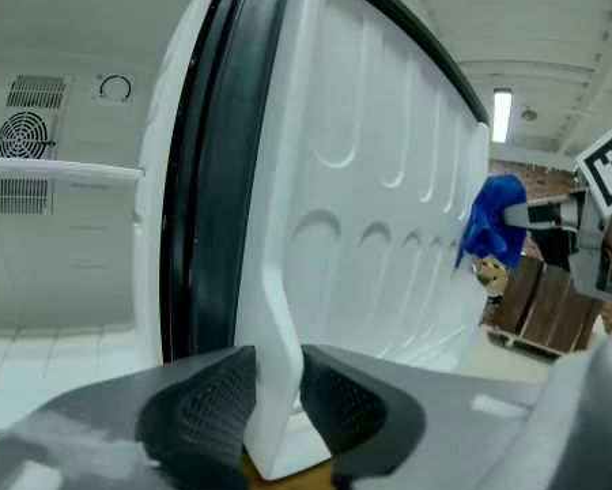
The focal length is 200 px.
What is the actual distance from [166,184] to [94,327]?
26.8 cm

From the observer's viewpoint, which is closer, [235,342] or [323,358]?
[323,358]

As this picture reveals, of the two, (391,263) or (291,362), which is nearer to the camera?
(291,362)

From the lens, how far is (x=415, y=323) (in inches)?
10.13

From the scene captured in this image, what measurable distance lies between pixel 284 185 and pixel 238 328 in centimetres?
8.2

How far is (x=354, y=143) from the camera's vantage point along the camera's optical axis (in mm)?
138

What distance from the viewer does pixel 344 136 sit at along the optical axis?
133 millimetres

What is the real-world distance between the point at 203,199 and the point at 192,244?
22mm

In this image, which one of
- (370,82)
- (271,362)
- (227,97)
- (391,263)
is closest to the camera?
(227,97)

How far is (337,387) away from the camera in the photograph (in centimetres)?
8.1

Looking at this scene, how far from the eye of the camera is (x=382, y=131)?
0.497 feet

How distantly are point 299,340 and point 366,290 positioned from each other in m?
0.072

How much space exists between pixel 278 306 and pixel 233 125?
8.7 centimetres

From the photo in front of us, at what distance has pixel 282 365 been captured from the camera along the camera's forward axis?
9.6cm

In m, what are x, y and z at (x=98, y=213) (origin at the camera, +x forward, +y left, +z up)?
(0.206, 0.295, 0.047)

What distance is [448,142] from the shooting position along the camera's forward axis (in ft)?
0.702

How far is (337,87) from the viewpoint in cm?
12.2

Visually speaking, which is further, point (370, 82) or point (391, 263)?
point (391, 263)

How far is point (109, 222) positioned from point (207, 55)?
0.946 feet

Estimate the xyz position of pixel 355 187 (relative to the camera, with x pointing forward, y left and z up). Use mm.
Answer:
(146, -36, 41)

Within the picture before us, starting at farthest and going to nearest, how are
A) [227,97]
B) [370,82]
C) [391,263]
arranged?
[391,263]
[370,82]
[227,97]

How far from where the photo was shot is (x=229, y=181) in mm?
88

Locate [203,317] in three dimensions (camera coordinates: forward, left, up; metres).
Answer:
(0.095, 0.053, -0.039)
